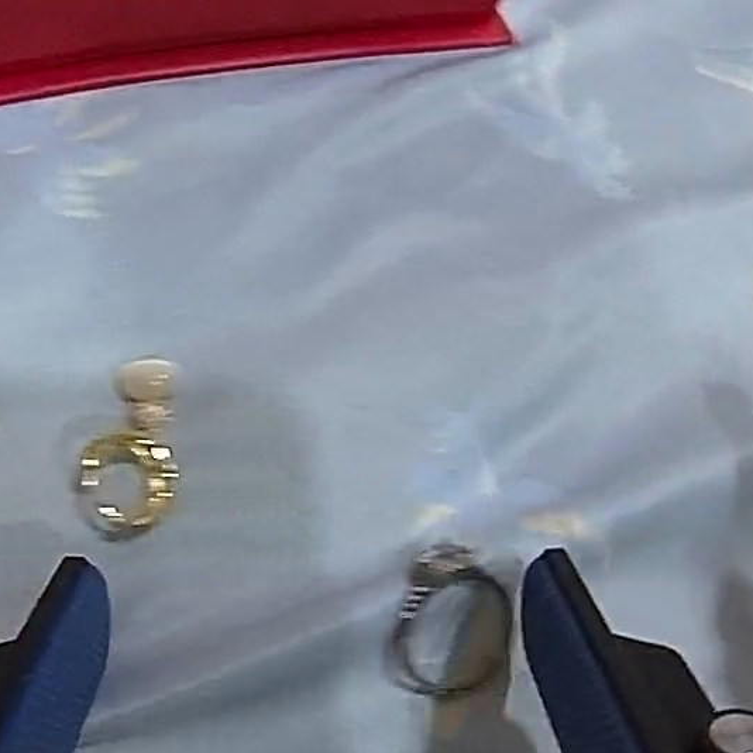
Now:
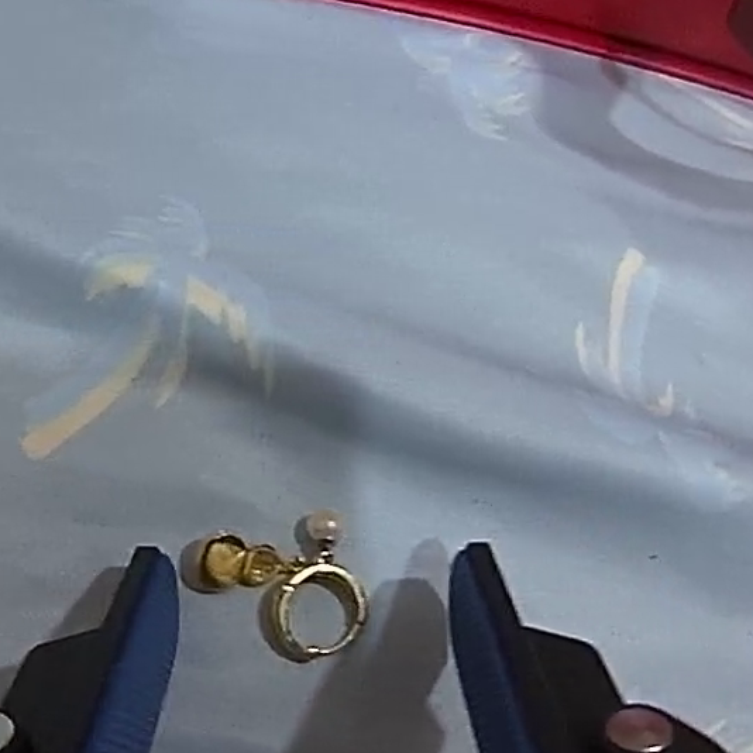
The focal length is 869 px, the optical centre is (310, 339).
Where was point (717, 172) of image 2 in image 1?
out of view
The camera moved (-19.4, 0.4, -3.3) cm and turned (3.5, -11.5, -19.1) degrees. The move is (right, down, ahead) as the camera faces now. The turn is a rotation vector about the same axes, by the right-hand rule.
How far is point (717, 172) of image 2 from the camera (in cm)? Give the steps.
In image 1: out of view, so can't triangulate
Depth by eye ≈ 18.3 cm
